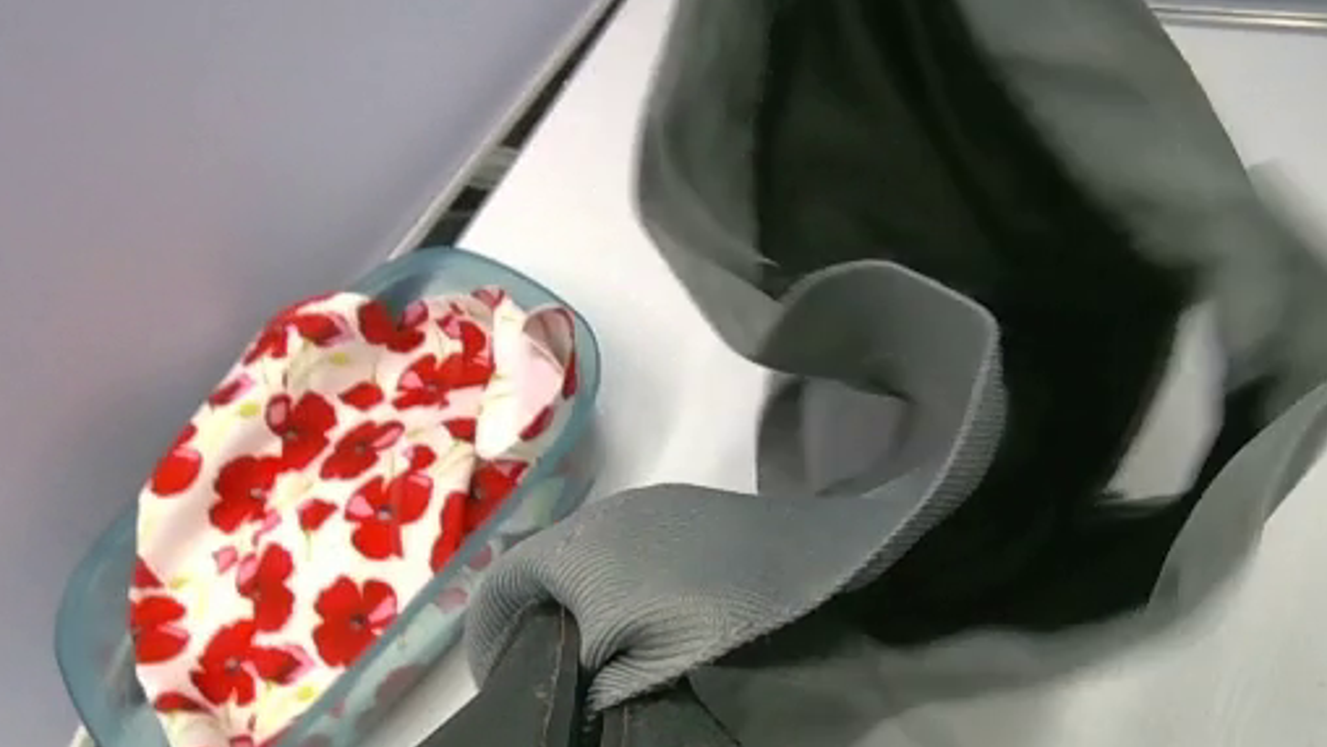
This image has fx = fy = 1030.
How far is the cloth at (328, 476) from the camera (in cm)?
63.6
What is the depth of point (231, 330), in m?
0.713
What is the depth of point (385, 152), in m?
0.774
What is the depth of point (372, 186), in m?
0.774
